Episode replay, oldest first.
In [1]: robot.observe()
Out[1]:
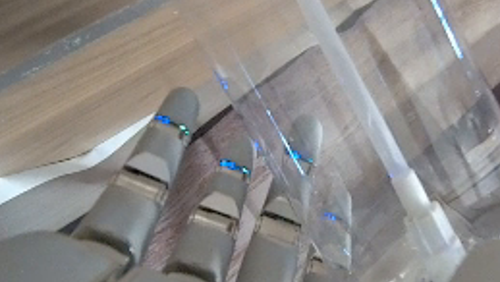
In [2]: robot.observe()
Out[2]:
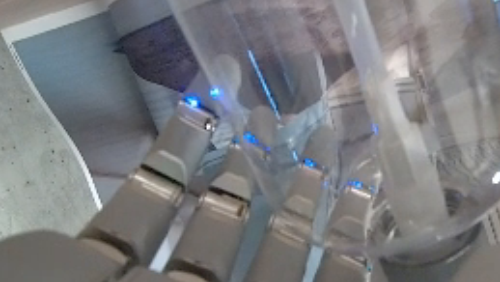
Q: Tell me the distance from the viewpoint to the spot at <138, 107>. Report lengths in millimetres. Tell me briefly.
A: Depth: 654 millimeters.
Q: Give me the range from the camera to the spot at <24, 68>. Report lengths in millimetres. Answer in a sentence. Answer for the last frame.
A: It's about 635 millimeters away.
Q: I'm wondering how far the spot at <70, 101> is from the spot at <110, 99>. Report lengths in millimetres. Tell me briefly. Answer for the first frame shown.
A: 52 millimeters
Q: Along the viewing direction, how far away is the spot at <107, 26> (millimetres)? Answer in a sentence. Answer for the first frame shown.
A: The depth is 228 millimeters.
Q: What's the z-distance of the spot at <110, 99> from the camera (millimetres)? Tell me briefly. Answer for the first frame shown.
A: 351 millimeters or so.
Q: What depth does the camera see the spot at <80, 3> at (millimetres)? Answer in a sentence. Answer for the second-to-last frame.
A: The spot at <80, 3> sits about 195 millimeters away.
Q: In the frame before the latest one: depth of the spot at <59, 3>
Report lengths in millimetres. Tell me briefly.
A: Depth: 186 millimeters.
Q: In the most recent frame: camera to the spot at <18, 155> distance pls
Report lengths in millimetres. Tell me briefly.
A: Estimated at 739 millimeters.
